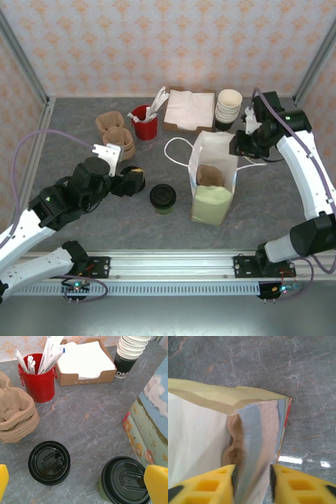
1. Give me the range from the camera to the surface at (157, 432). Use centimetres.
29.0 cm
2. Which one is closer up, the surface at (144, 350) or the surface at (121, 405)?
the surface at (121, 405)
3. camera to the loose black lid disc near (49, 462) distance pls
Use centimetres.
30.3 cm
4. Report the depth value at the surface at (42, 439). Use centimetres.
37.8 cm
